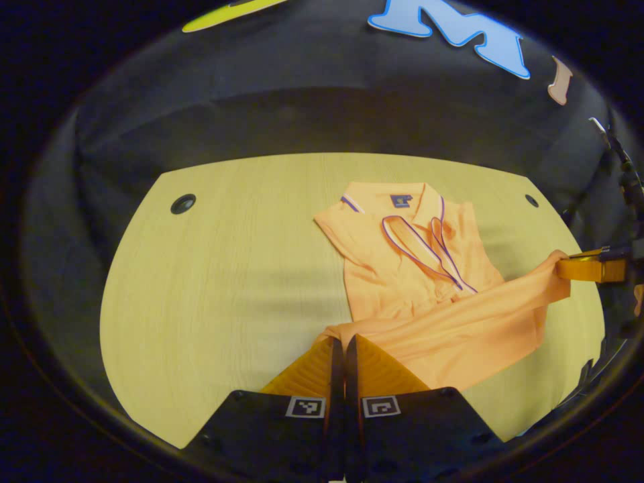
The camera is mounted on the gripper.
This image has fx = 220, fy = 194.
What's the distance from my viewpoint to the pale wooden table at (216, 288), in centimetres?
Approx. 26.3 centimetres.

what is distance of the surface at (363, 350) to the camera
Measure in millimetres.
Approx. 116 millimetres.

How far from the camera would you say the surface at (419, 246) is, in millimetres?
Approx. 283 millimetres.

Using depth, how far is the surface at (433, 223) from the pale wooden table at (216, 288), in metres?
Approx. 0.348 metres.

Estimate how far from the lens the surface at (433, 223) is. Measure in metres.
Approx. 0.314 metres.

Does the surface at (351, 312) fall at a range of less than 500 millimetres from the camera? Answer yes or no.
Yes.

